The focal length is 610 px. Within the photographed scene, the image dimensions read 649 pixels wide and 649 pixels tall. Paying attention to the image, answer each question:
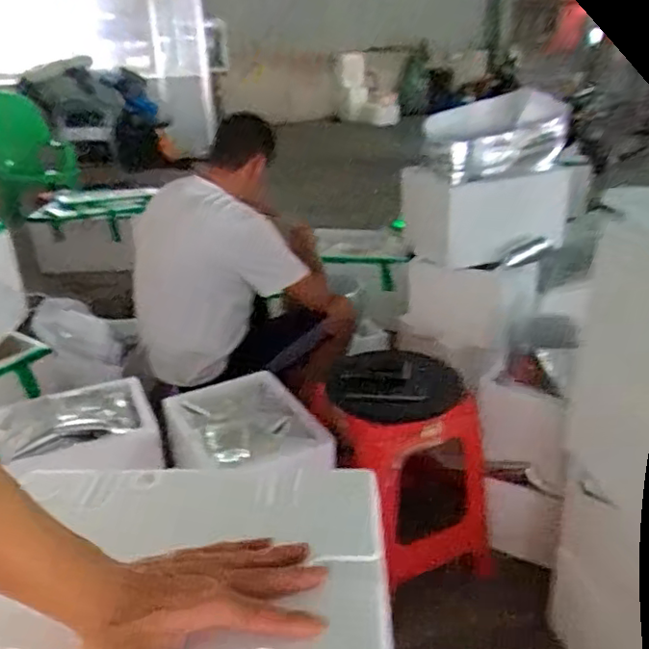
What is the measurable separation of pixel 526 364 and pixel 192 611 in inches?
42.16

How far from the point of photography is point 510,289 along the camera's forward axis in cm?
162.4

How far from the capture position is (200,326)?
1950 millimetres

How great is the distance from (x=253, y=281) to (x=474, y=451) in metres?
0.790

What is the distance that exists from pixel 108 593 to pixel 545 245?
1.376m

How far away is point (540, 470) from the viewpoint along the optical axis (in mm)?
1352

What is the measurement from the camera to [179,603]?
1.344 ft

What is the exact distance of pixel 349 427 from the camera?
1255 millimetres

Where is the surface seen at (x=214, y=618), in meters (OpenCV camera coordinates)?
(-0.075, 0.200, 0.411)

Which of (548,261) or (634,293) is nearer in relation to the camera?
(634,293)

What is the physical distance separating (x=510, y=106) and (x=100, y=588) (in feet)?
5.378

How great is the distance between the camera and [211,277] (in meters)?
1.866

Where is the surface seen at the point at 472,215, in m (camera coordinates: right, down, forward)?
(0.376, -0.278, 1.541)

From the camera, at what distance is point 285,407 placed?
1.336 m

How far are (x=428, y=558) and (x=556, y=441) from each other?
0.380 m

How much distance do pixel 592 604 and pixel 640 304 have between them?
63.8 cm

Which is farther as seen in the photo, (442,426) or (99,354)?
(99,354)

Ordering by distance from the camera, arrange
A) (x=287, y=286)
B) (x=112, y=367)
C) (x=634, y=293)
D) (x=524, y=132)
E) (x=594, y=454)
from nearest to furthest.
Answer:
(x=634, y=293), (x=594, y=454), (x=524, y=132), (x=287, y=286), (x=112, y=367)

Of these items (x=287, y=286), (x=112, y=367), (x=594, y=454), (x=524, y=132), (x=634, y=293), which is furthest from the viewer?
(x=112, y=367)

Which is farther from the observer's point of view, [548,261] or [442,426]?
[548,261]

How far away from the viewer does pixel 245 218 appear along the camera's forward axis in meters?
1.689

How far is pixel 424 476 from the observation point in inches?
61.35

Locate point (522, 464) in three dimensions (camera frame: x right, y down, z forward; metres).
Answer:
(0.449, 0.318, 1.372)
